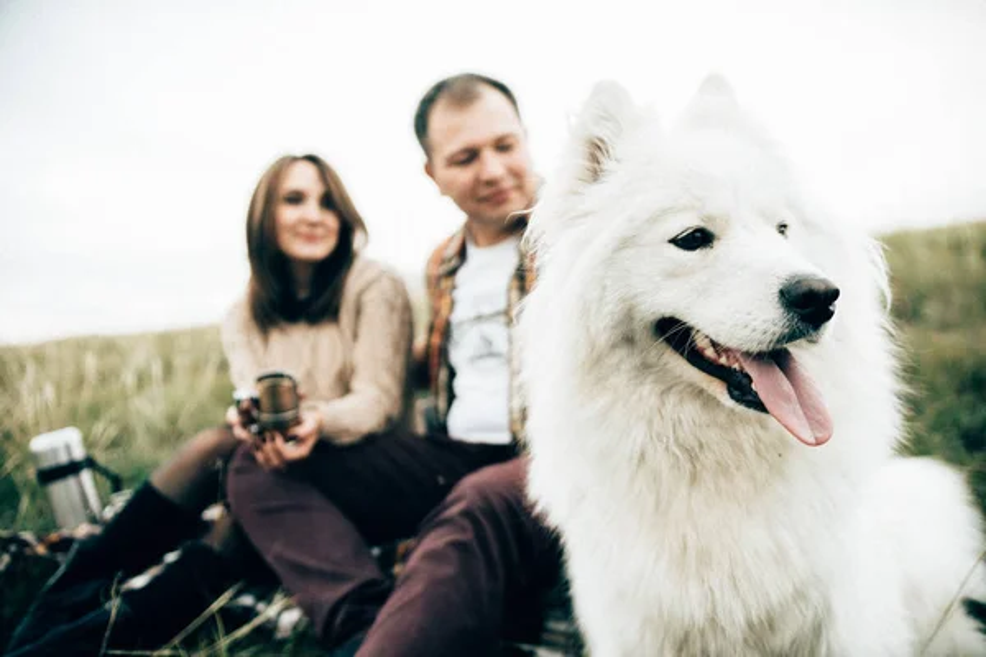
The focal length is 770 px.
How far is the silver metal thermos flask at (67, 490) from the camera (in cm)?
140.4
